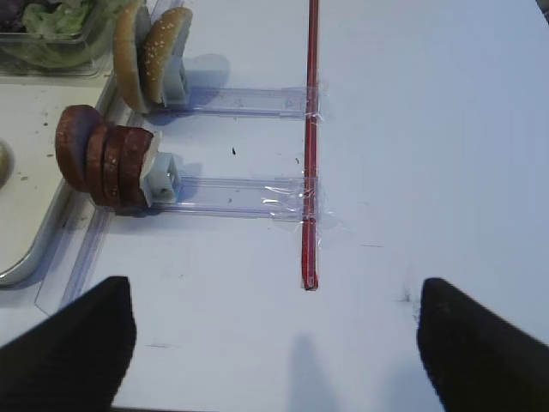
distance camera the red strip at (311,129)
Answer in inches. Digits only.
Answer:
14.7
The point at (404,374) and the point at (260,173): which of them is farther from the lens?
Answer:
point at (260,173)
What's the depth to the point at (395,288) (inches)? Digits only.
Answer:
11.2
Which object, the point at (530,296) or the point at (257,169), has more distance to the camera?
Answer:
point at (257,169)
